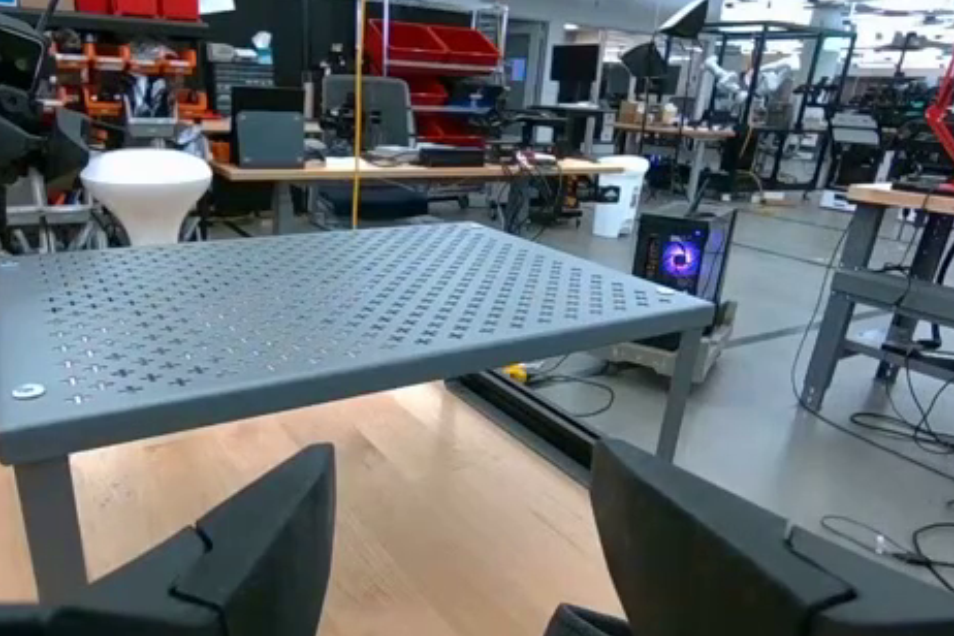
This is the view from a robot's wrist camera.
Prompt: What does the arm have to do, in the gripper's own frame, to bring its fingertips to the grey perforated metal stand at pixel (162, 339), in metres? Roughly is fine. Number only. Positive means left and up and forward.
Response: 0.11, -0.03, 0.16

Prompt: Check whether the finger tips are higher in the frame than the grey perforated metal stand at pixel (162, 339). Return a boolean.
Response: false

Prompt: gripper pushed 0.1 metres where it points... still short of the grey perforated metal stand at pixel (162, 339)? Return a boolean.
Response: true

